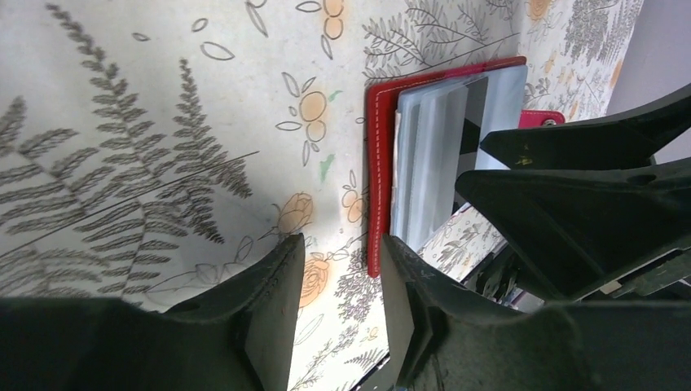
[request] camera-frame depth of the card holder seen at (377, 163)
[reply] About 16.6 centimeters.
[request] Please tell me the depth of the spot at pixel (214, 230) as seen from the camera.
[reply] About 12.1 centimeters.
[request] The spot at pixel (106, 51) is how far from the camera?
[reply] About 8.3 centimeters.
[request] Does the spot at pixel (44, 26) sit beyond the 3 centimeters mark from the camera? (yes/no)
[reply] Yes.
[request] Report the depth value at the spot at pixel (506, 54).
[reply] About 23.4 centimeters.
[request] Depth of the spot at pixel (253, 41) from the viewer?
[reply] About 10.8 centimeters.
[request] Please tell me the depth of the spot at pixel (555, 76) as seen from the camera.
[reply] About 31.9 centimeters.
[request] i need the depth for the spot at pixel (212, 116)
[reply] About 10.7 centimeters.
